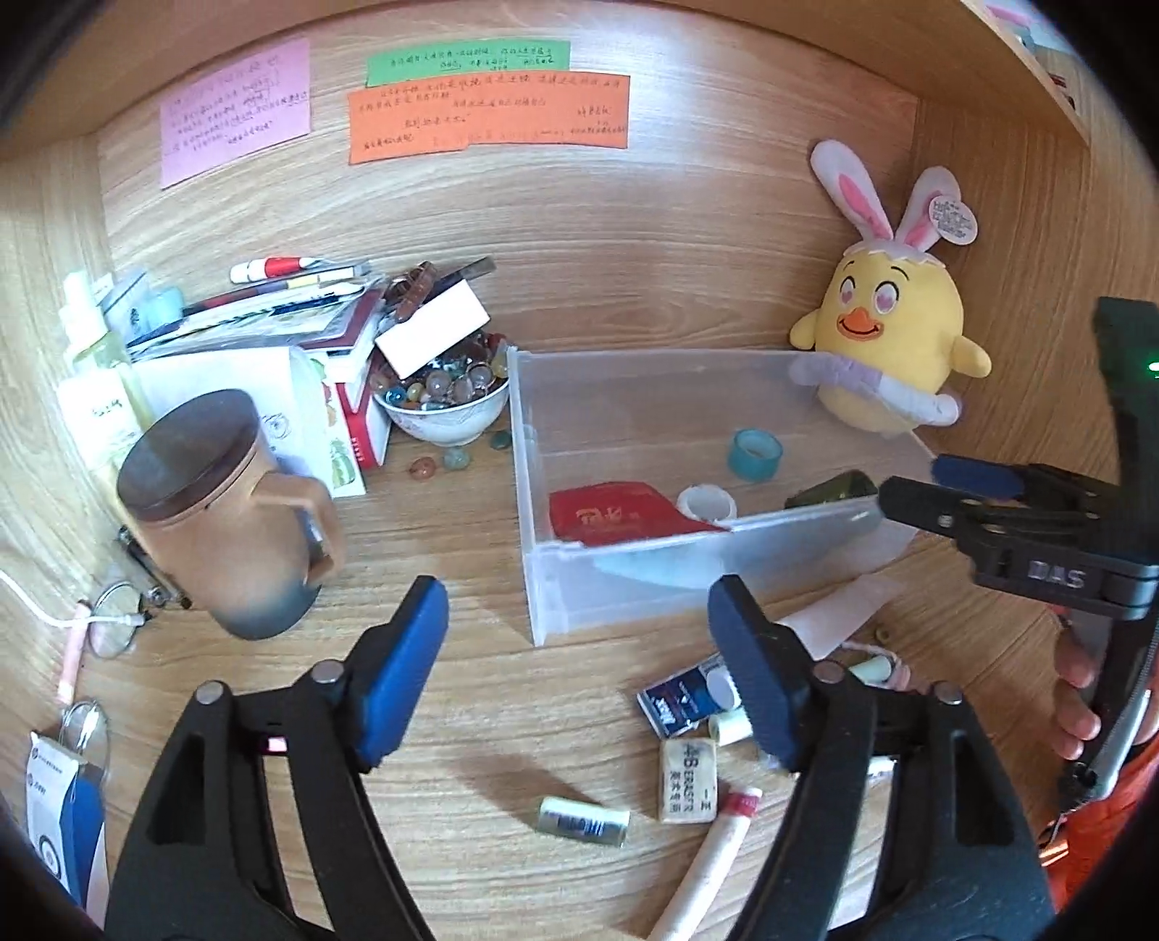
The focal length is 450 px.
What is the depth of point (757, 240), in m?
0.344
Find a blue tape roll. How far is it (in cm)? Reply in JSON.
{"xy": [755, 454], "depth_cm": 30.7}
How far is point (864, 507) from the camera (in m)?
0.187
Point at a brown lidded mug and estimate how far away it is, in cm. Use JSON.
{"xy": [224, 507], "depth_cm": 14.5}
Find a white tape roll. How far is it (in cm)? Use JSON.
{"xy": [706, 503], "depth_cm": 25.0}
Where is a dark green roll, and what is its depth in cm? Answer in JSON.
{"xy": [833, 488], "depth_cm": 23.6}
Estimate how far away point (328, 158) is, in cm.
22.8
